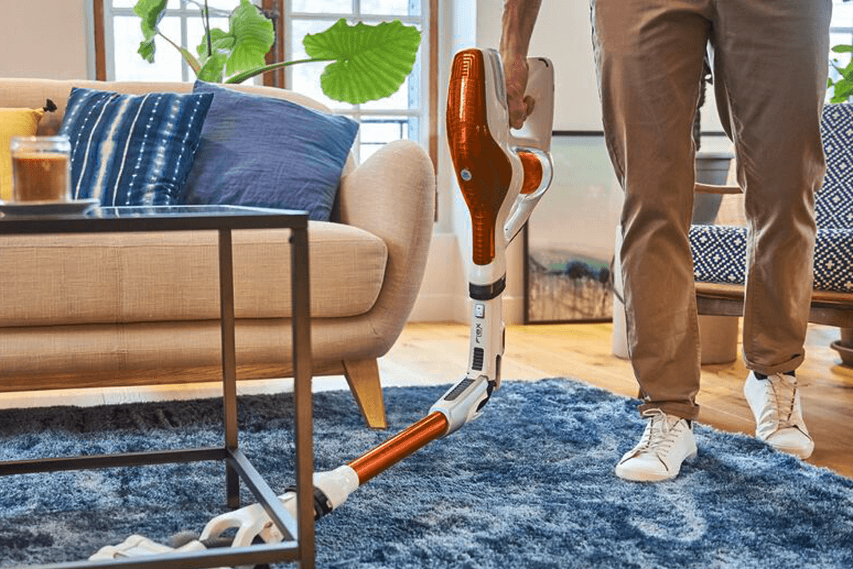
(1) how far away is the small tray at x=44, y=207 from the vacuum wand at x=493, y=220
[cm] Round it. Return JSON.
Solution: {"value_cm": 92}
